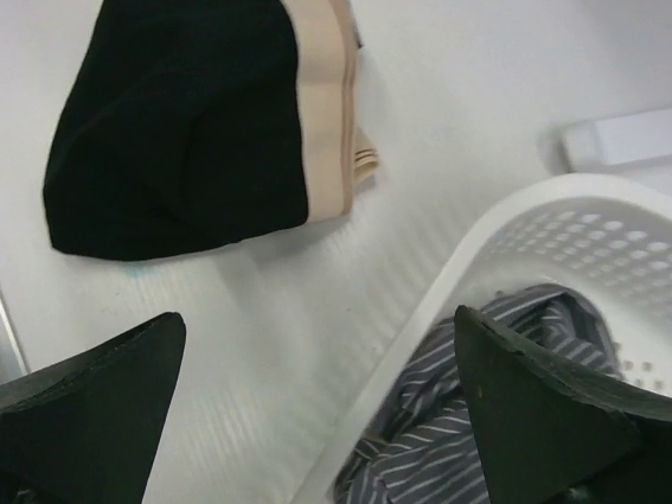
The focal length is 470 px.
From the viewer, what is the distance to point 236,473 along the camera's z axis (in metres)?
0.259

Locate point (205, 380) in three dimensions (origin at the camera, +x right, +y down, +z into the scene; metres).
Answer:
(-0.075, 0.073, 0.266)

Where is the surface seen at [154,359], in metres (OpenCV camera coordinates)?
(-0.048, 0.029, 0.124)

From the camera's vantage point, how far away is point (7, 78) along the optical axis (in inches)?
11.34

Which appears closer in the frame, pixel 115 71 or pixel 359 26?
pixel 115 71

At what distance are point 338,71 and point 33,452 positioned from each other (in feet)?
0.696

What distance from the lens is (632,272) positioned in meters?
0.245

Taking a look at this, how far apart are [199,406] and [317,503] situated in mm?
111

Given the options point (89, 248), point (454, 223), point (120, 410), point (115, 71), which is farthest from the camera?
point (454, 223)

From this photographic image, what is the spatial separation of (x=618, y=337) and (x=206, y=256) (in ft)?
0.813

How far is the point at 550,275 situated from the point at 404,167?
0.108m

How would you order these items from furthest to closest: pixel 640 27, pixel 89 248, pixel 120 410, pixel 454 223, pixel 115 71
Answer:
pixel 640 27, pixel 454 223, pixel 89 248, pixel 115 71, pixel 120 410

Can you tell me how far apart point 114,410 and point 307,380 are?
6.87 inches

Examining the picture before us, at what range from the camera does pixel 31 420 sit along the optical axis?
74 millimetres

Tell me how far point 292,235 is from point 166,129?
0.097 meters

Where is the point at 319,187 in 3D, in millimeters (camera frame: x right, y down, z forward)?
(-9, -34, 248)

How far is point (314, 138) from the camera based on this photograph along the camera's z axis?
0.791 feet

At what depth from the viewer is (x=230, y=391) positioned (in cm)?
26.6

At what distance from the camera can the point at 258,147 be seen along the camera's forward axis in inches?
8.97

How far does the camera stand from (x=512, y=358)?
0.099 metres

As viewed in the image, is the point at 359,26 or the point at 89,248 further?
the point at 359,26

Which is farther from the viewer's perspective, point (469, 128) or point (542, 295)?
point (469, 128)

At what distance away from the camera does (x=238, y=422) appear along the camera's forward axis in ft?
0.864
